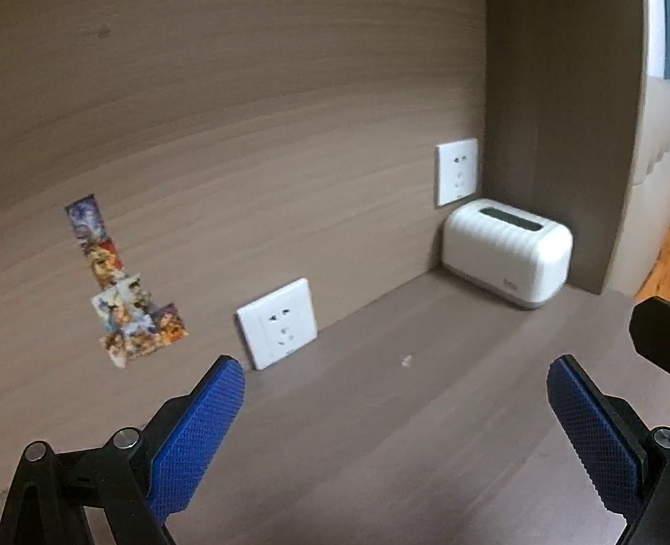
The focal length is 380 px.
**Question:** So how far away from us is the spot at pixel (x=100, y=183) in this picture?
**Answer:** I'd estimate 24.5 centimetres.

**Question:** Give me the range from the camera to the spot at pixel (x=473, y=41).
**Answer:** The camera is 40.1 centimetres from the spot at pixel (x=473, y=41).

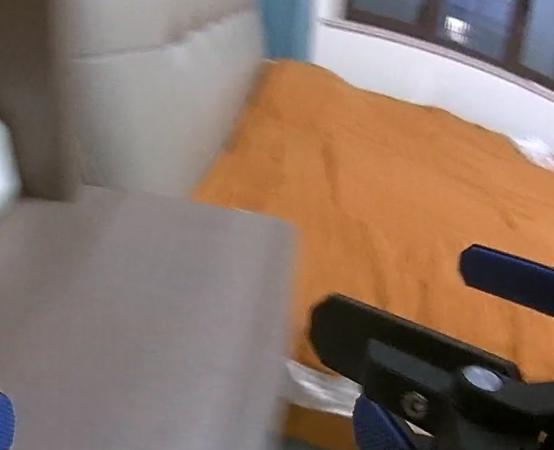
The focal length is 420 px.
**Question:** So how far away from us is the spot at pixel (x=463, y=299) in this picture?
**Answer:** I'd estimate 77.0 centimetres.

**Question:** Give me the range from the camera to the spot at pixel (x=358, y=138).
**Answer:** The camera is 137.4 centimetres from the spot at pixel (x=358, y=138).

